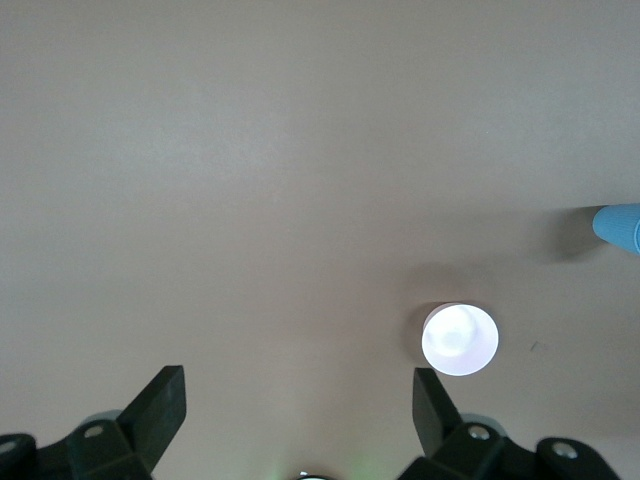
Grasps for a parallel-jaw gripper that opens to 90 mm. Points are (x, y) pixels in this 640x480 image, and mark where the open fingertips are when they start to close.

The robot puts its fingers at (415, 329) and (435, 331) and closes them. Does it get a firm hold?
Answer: Yes

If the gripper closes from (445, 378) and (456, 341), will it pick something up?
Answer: Yes

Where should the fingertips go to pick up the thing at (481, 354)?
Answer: [[446, 379], [457, 340]]

